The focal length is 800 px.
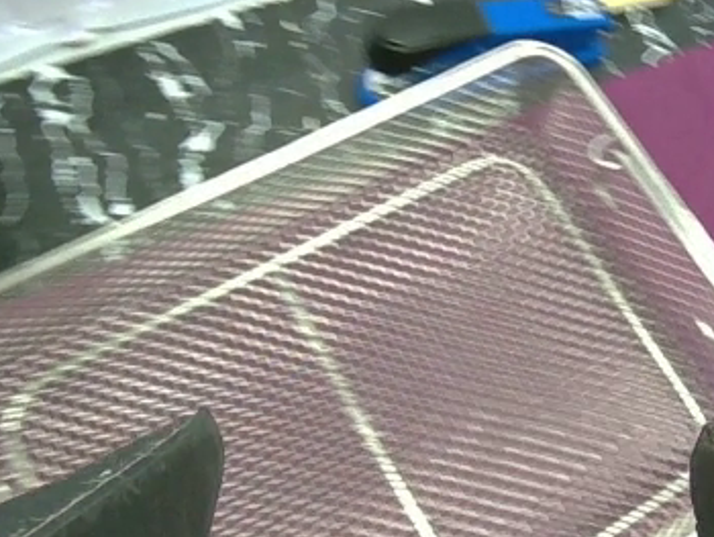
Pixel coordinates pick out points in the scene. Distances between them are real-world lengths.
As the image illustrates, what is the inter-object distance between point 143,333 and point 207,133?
12.2 cm

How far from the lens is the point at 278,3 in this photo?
50.5 cm

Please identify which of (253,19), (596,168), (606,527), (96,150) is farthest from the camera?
(253,19)

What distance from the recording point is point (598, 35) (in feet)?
1.613

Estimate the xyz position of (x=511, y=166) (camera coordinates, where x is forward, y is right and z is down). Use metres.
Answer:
(0.454, 0.088, -0.058)

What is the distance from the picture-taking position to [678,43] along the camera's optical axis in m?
0.495

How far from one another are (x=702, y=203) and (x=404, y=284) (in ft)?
0.603

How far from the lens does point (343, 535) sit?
14.90 inches

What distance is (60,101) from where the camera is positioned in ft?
1.567

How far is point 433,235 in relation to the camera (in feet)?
1.437

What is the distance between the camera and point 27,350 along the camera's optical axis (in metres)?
0.408

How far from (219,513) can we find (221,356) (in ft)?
0.255

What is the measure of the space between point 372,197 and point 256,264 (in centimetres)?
7.3

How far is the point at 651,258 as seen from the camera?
396 mm

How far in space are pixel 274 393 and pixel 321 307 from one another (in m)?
0.051

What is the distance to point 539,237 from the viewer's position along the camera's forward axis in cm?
43.8

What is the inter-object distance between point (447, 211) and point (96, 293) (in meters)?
0.184

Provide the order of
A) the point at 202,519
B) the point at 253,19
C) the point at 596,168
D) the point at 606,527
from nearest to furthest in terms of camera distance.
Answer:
the point at 202,519, the point at 606,527, the point at 596,168, the point at 253,19

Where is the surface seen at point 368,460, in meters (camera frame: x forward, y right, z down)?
(0.392, 0.006, 0.095)

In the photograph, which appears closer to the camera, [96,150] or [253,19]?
[96,150]

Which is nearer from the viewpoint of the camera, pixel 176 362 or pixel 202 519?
pixel 202 519

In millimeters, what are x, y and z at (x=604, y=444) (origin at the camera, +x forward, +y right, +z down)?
(394, 127, 90)
